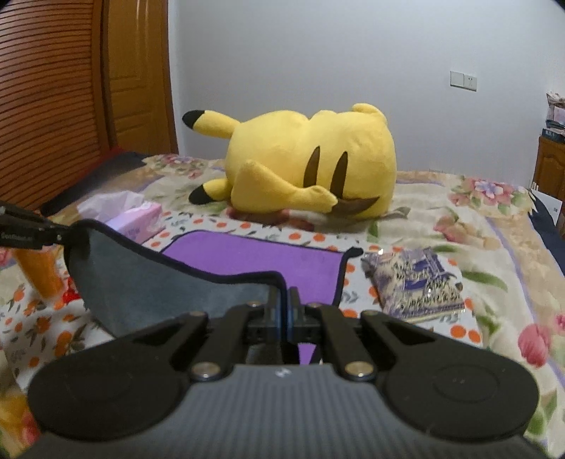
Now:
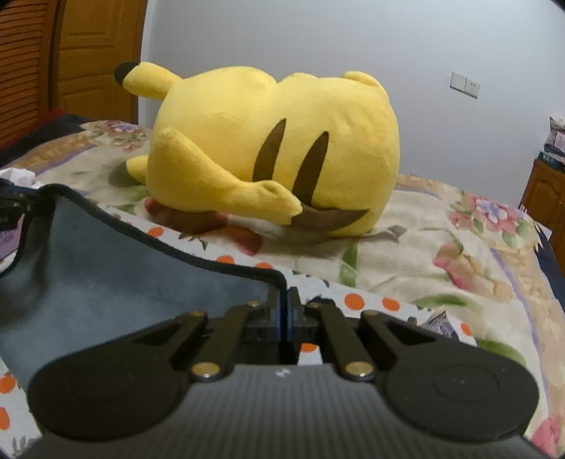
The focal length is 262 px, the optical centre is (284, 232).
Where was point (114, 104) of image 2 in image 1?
[155, 139]
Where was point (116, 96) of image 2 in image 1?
[157, 130]
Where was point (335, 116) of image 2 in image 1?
[350, 140]
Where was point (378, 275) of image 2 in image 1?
[392, 238]
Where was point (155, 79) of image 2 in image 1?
[220, 124]
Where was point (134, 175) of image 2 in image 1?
[211, 194]
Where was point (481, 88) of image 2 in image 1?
[478, 81]
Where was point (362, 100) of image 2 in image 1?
[366, 126]
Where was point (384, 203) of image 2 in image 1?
[390, 191]
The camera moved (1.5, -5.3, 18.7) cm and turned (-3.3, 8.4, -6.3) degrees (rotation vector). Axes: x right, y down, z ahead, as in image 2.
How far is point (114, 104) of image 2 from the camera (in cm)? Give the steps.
In image 1: (155, 139)
Lens distortion: too large to triangulate
Depth by eye ≈ 128.3 cm
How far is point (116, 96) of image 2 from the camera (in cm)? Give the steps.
In image 1: (157, 130)
Lens distortion: too large to triangulate
Depth by eye ≈ 127.0 cm
